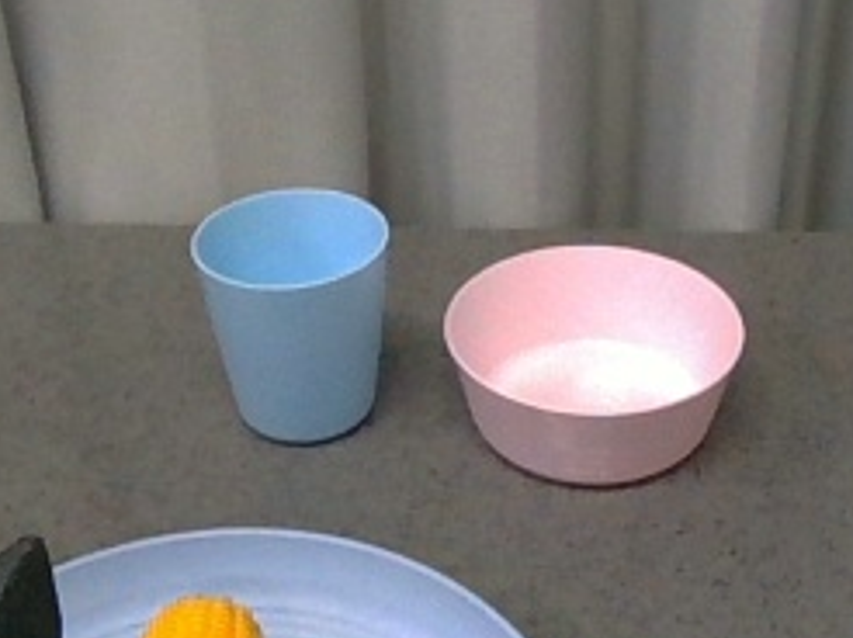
<question>If you covered the right half of this photo with your hand, would most of the pale blue cup still be visible?</question>
<answer>yes</answer>
<question>Would the left arm have the shorter reach to the pale blue cup, if arms stood at the photo's left and right edges?</question>
<answer>yes</answer>
